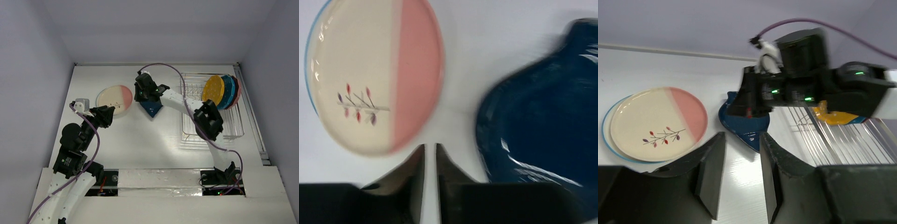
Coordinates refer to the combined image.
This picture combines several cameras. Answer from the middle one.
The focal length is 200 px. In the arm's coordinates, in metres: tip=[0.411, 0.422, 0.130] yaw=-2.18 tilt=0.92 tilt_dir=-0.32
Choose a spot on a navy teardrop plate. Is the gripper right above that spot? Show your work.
Navy teardrop plate: pixel (542, 116)
Going straight down, the gripper lands at: (460, 137)
Offset right in the picture: about 0.085 m
Offset up in the picture: about 0.024 m
Picture right, in the arm's axes = (cos(yaw), sin(yaw)) = (cos(-2.18), sin(-2.18)) = (-0.572, -0.820)
Picture up, in the arm's axes = (-sin(yaw), cos(yaw)) = (0.820, -0.572)
Move = offset right * picture right + offset up * picture up = 0.085 * (-0.572, -0.820) + 0.024 * (0.820, -0.572) = (-0.029, -0.083) m
Goal = tip + move = (0.411, 0.422) + (-0.029, -0.083) = (0.382, 0.339) m
Length of the move = sqrt((-0.029)^2 + (-0.083)^2) = 0.088 m
Lined up (within 0.02 m)? 0.088 >= 0.02, so no
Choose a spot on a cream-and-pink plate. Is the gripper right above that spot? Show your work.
Cream-and-pink plate: pixel (371, 76)
Going straight down, the gripper lands at: (460, 137)
Offset right in the picture: about -0.115 m
Offset up in the picture: about 0.079 m
Picture right, in the arm's axes = (cos(yaw), sin(yaw)) = (cos(-2.18), sin(-2.18)) = (-0.572, -0.820)
Picture up, in the arm's axes = (-sin(yaw), cos(yaw)) = (0.820, -0.572)
Move = offset right * picture right + offset up * picture up = -0.115 * (-0.572, -0.820) + 0.079 * (0.820, -0.572) = (0.131, 0.049) m
Goal = tip + move = (0.411, 0.422) + (0.131, 0.049) = (0.542, 0.471) m
Length of the move = sqrt(0.131^2 + 0.049^2) = 0.140 m
Lined up (within 0.02 m)? 0.140 >= 0.02, so no
